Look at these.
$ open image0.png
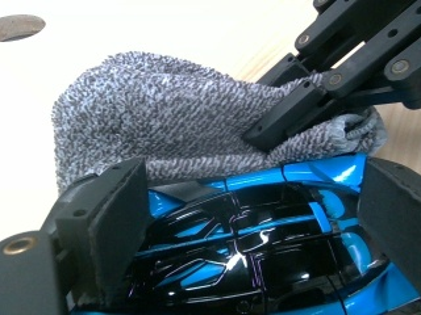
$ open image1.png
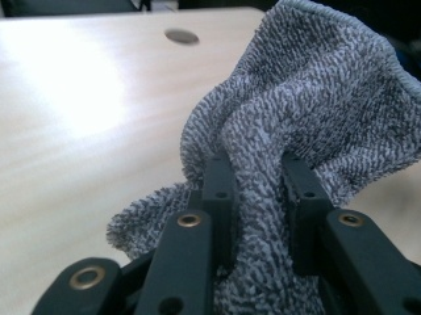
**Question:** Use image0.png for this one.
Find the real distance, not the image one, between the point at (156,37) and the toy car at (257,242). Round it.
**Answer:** A string stretched from the point at (156,37) to the toy car at (257,242) would measure 20 cm.

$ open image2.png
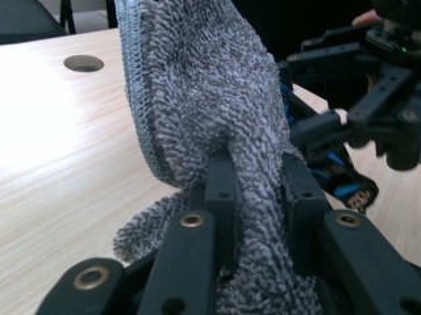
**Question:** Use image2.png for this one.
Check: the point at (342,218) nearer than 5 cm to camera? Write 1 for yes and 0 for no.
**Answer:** 0

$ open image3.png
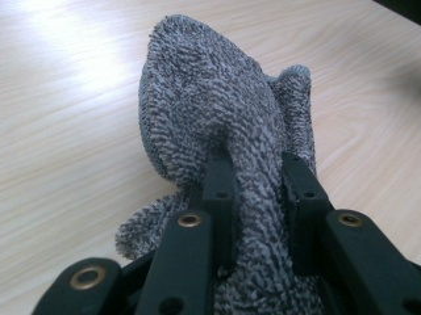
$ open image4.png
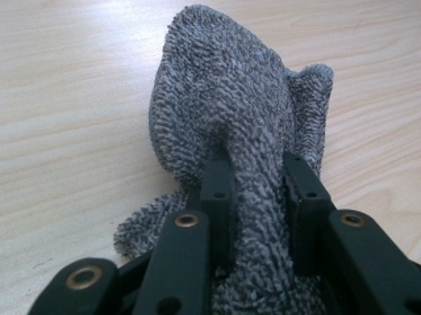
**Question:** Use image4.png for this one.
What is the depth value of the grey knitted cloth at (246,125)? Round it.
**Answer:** Looking through the camera, the grey knitted cloth at (246,125) is about 9 cm away.

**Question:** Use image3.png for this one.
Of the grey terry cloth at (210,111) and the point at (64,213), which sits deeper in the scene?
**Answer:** Depth comparison of the grey terry cloth at (210,111) and the point at (64,213): the farther is the point at (64,213).

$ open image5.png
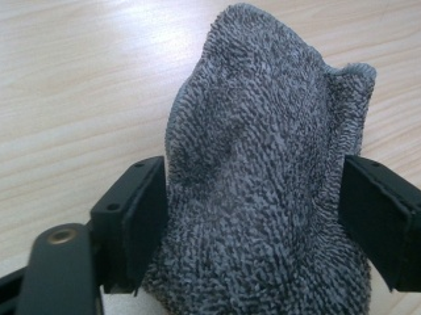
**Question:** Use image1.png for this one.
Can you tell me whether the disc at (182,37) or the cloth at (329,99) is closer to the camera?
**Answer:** Comparing how far the disc at (182,37) and the cloth at (329,99) are from the camera, the nearer is the cloth.

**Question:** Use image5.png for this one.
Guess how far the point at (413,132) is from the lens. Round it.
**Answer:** The point at (413,132) sits 17 cm from the camera.

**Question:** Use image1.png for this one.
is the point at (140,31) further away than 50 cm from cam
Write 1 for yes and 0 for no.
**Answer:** 0

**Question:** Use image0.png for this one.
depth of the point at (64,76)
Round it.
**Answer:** The image puts the point at (64,76) at a depth of 20 cm.

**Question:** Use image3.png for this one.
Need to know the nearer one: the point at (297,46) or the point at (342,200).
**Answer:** Comparing the point at (297,46) and the point at (342,200), the smaller distance from the camera belongs to the point at (342,200).

